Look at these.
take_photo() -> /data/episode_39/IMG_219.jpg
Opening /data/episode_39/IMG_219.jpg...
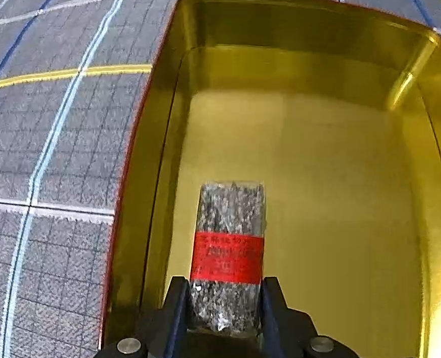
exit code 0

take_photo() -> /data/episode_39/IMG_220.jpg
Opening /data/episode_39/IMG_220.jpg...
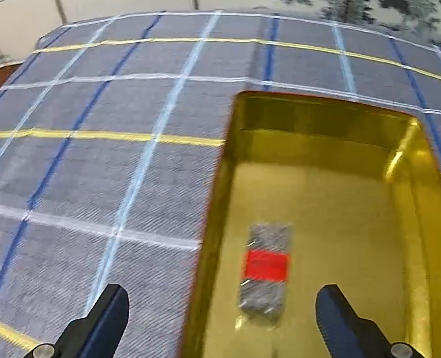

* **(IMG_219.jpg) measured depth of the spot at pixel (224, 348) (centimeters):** 13
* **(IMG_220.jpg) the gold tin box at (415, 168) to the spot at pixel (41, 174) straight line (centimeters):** 37
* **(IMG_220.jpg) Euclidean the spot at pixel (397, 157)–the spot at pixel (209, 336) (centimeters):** 24
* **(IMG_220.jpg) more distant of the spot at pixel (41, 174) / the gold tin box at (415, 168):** spot at pixel (41, 174)
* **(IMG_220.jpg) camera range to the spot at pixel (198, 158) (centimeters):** 28
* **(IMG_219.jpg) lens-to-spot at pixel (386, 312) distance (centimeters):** 13
